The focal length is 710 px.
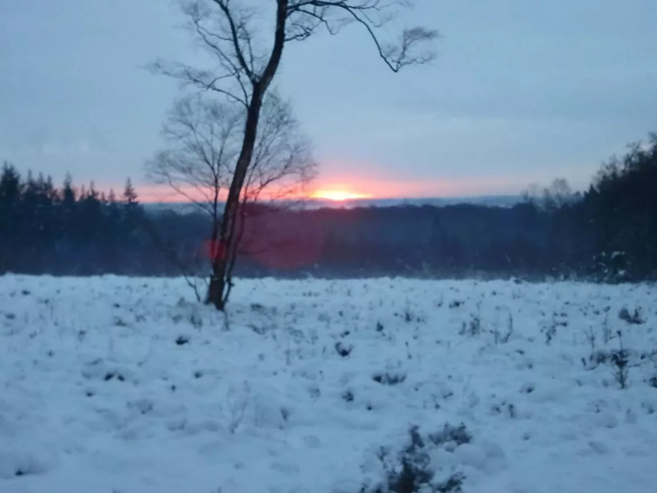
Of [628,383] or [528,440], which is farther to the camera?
[628,383]

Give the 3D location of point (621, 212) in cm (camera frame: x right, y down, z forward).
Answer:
(1433, -168, 3570)

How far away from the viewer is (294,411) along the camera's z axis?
7929 mm

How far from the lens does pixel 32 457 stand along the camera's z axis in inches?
240

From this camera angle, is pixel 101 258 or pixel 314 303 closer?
pixel 314 303

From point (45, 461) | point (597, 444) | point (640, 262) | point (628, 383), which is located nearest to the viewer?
point (45, 461)

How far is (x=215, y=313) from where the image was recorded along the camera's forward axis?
13.3 meters

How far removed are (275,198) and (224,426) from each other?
8.54 m

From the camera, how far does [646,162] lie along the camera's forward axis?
34.9 meters

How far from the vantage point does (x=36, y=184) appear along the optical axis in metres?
63.0

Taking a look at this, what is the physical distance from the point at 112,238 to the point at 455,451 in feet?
194

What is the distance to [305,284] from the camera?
21.4 meters

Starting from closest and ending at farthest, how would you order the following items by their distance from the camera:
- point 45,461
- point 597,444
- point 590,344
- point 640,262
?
point 45,461 → point 597,444 → point 590,344 → point 640,262

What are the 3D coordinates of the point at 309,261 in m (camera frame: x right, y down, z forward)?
(-1.73, 1.34, 65.41)

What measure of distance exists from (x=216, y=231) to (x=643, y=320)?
8.32m

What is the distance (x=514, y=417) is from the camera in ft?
26.8

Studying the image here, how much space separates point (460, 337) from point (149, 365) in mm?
5289

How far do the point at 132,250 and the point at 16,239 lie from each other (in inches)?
366

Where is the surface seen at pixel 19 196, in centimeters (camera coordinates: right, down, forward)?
(-2628, -425, 5940)

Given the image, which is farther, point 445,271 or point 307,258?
point 307,258

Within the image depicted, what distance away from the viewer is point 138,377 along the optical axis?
8.56 meters

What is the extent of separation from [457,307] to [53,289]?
9.11 m

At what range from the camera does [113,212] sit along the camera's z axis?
61250 millimetres
